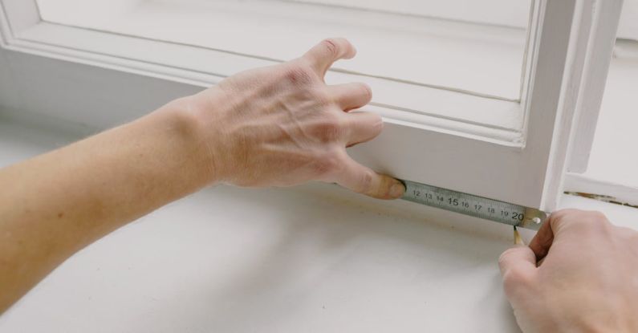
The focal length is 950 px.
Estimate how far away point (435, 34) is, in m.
0.824
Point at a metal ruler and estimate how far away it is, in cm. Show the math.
Position in the image: (473, 205)
Opposite edges: (406, 190), (544, 221)
Size in pixels = √((544 − 406)² + (221 − 190)²) = 141 px
Real size ≈ 11.0 cm
Distance = focal length × real size ÷ size in pixels = 950 × 11.0 ÷ 141 = 74.1 cm
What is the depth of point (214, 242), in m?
0.752
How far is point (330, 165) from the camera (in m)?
0.710
